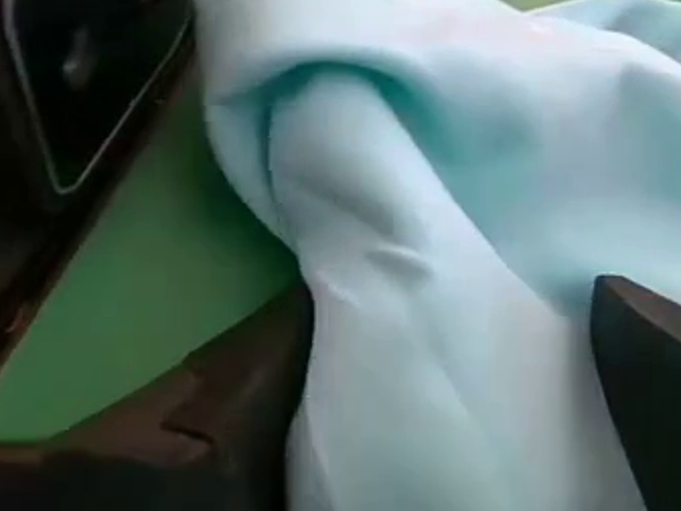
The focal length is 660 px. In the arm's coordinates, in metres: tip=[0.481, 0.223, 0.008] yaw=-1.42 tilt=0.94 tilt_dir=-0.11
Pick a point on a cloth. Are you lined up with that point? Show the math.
Cloth: pixel (485, 151)
Spot straight below the gripper: (456, 325)
Offset right in the picture ~ 0.001 m
Offset up in the picture ~ 0.026 m
Picture right, in the arm's axes = (cos(yaw), sin(yaw)) = (cos(-1.42), sin(-1.42)) = (0.150, -0.989)
Picture up, in the arm's axes = (-sin(yaw), cos(yaw)) = (0.989, 0.150)
Move = offset right * picture right + offset up * picture up = 0.001 * (0.150, -0.989) + 0.026 * (0.989, 0.150) = (0.026, 0.003) m
New position = tip + move = (0.481, 0.223) + (0.026, 0.003) = (0.507, 0.226) m
Distance to move = sqrt(0.026**2 + 0.003**2) = 0.026 m
Lined up (within 0.02 m)? 0.026 >= 0.02, so no
